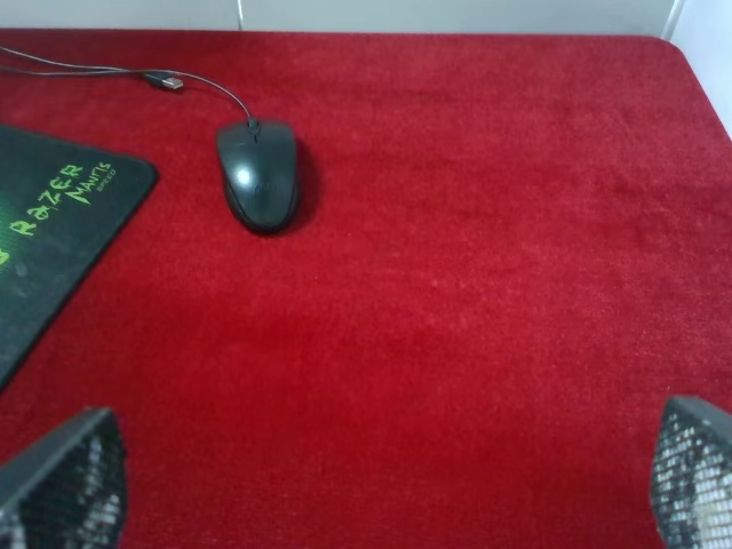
To be in line with the mouse seen at x=257, y=149, the fingertips should slide 68 millimetres to the left.
Along the gripper's pointing direction, the mouse seen at x=257, y=149 lies ahead of the fingertips by 385 millimetres.
